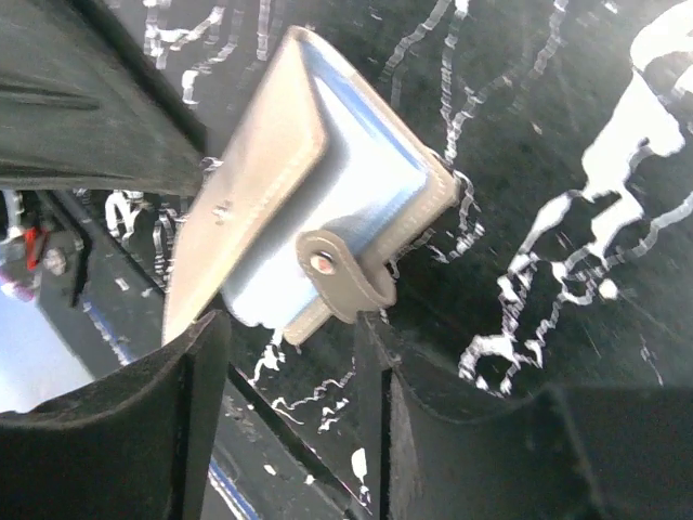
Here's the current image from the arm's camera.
Input: Is the surface at (229,392) nearer the camera than the surface at (585,137) is? (Y/N)
Output: N
Input: Is the surface at (391,293) or the surface at (403,423) the nearer one?
Output: surface at (403,423)
Input: Could you estimate how far the surface at (557,319) is from the camera? Give it in inches. Roughly is fine. Digits only.
Output: 6
Input: How much distance separates the camera from the surface at (616,312)? Give it in inches. Roughly is fine. Digits only.
Output: 6
Input: What distance separates the surface at (439,81) from the camera? Give it in inches. Roughly is fine. Digits only.
Output: 6
Input: Not the pixel distance, the real one: how far is the surface at (403,423) from the surface at (391,293)? Give it in inches. Roughly is fine. Digits only.
Output: 4
